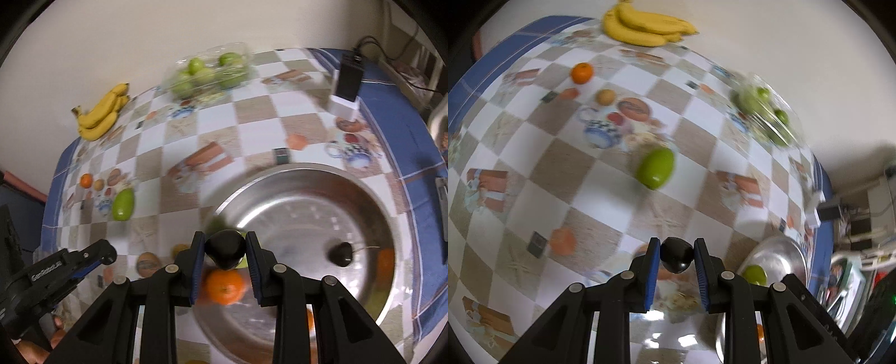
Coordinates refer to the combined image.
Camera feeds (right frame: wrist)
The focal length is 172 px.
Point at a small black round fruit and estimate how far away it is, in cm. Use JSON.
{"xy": [676, 259], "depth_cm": 11.3}
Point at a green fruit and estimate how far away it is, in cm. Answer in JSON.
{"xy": [755, 276], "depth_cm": 19.0}
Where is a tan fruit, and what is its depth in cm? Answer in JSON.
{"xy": [606, 97], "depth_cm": 18.5}
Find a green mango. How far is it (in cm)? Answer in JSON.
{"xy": [657, 168], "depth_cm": 17.4}
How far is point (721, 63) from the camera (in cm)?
33.6
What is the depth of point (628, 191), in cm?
18.9
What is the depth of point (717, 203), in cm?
23.1
